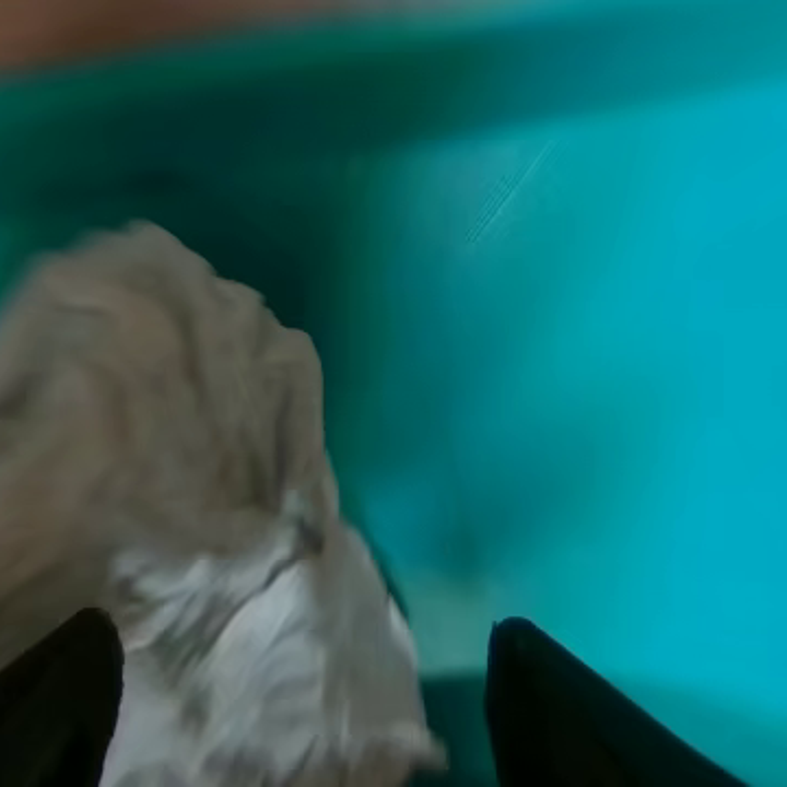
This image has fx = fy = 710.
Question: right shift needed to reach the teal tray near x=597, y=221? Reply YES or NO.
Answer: YES

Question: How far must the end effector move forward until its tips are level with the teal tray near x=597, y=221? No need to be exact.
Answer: 3 cm in the pointing direction.

